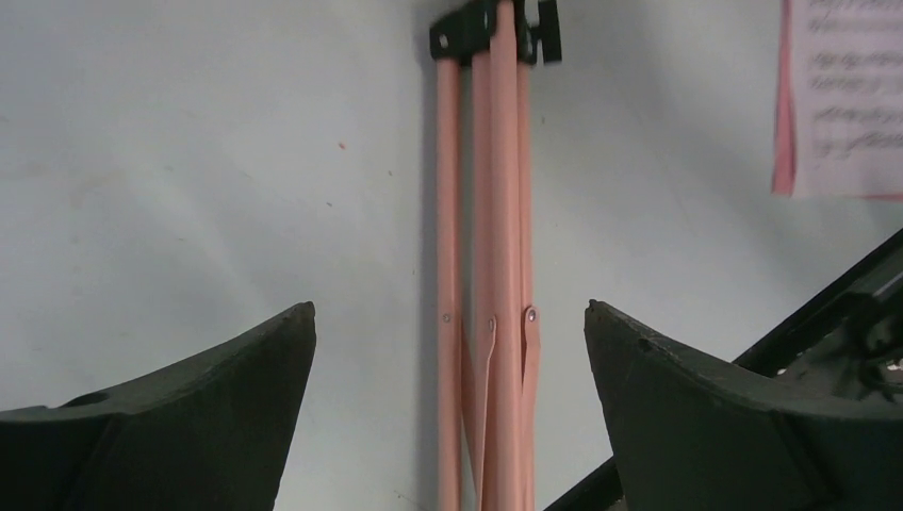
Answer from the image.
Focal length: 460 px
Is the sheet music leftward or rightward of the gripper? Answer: Right
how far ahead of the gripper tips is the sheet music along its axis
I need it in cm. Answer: About 25.7 cm
